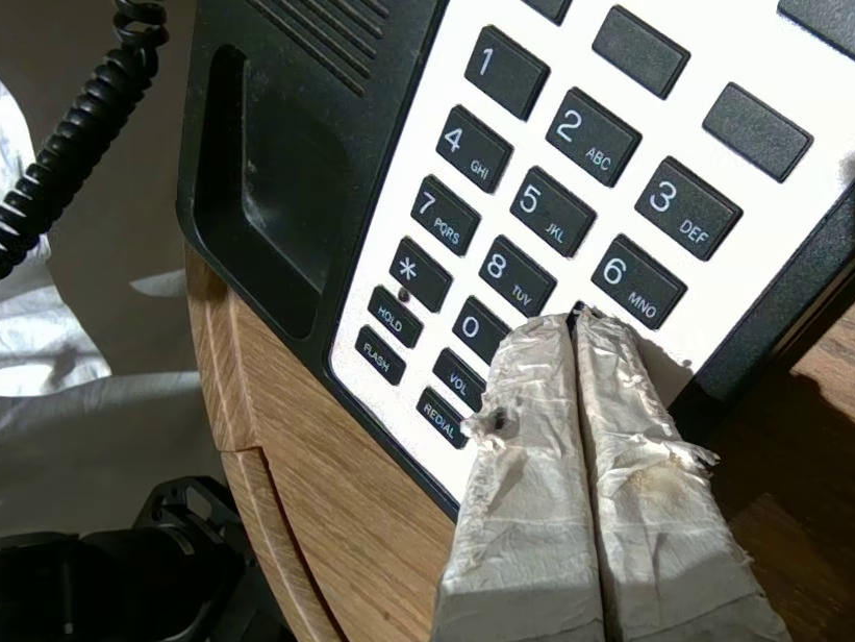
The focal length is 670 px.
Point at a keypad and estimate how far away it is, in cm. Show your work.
Location: (591, 137)
Edge pixels: (574, 161), (610, 111)
Apparent size = sqrt((610 - 574)**2 + (161 - 111)**2) = 62 px
Real size ~ 1.0 cm
Depth = focal length * real size / apparent size = 670 * 1.0 / 62 = 10.8 cm
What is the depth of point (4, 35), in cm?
41.8
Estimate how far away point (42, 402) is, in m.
0.548
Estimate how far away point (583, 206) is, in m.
0.118
